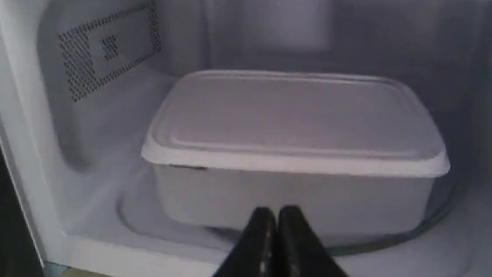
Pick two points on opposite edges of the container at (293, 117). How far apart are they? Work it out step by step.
Real size ≈ 18.0 cm
Edges: (142, 149), (449, 166)
Size in pixels = √((449 - 142)² + (166 - 149)²) = 307 px
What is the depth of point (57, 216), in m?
0.288
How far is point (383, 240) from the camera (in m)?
0.270
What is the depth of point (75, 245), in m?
0.292
